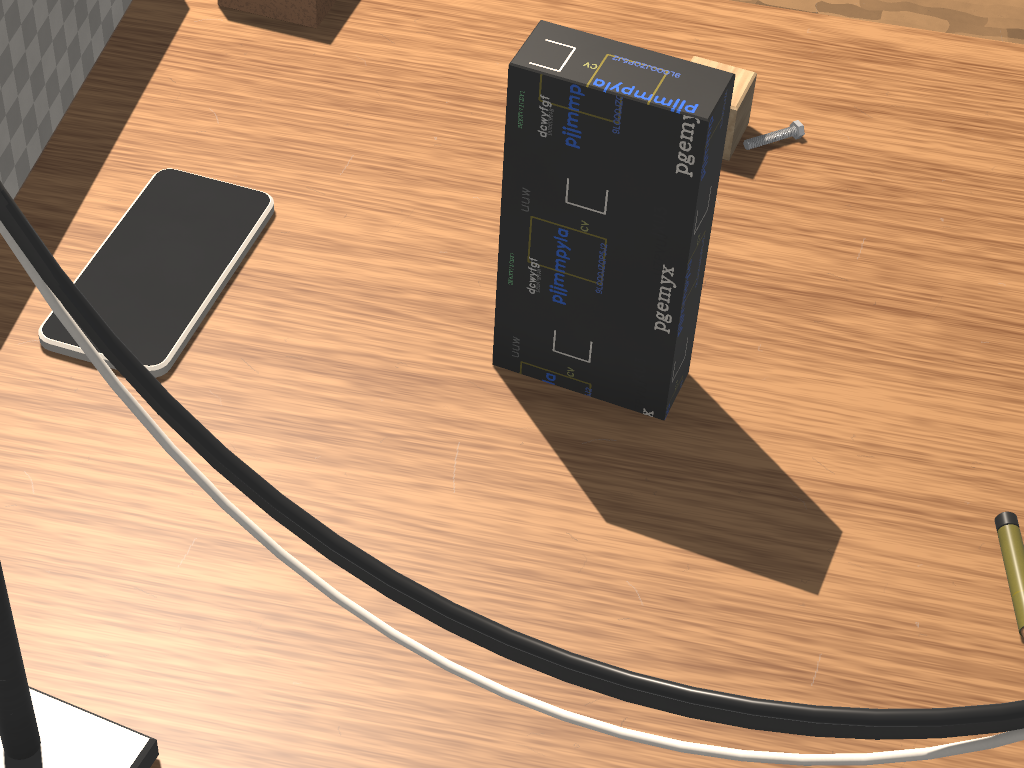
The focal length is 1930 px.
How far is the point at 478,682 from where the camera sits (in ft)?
2.030

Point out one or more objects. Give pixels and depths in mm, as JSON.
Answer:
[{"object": "bolt", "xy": [776, 135], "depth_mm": 1105}]

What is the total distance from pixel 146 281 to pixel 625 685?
486 mm

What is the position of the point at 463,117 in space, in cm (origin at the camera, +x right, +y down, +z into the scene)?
(-2.8, -15.4, 111.4)

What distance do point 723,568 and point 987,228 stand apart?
0.297m

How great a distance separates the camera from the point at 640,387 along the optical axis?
3.088ft

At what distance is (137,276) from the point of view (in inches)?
39.16

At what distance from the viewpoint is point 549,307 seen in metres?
0.929

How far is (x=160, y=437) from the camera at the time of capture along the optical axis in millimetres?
603

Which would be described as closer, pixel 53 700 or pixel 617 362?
pixel 53 700

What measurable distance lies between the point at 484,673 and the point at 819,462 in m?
0.207

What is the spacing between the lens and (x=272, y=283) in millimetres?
1008

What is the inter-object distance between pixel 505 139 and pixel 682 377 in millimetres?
166

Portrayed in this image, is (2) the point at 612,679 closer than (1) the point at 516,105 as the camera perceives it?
Yes

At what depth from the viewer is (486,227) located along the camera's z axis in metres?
1.047

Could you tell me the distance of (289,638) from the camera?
0.848 meters

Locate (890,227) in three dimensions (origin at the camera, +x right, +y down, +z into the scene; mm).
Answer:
(208, -86, 1062)
